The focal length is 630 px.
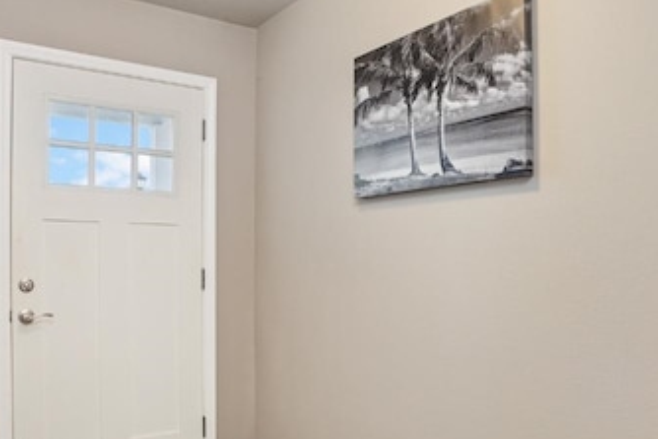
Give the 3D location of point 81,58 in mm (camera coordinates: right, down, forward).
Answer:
(-1191, -771, 3208)

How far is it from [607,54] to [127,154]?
2.36 m

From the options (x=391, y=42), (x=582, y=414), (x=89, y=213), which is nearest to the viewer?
(x=582, y=414)

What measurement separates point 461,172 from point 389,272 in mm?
589

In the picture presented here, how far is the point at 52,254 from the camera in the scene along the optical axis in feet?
10.1

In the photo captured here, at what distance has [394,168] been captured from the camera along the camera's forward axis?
99.8 inches

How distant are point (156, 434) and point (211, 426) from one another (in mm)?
290

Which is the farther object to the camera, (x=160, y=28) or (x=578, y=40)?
(x=160, y=28)

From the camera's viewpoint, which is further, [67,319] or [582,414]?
[67,319]

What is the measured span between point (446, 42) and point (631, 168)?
884mm

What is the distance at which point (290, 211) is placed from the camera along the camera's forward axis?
331 centimetres

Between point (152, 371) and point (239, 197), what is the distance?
3.44ft

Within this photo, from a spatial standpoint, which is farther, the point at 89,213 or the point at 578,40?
the point at 89,213

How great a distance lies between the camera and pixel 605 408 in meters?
1.71

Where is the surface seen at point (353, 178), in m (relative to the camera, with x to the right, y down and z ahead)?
(0.11, -0.18, 2.84)

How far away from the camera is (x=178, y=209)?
11.2ft

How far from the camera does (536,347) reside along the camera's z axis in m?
1.93

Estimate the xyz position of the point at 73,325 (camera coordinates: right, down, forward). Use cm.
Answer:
(-123, 52, 309)

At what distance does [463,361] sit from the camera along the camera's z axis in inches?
86.4

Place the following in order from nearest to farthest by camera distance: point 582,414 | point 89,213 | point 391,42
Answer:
1. point 582,414
2. point 391,42
3. point 89,213

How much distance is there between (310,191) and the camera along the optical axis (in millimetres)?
3158

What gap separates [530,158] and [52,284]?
2286mm

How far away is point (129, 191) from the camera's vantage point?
3.29 metres
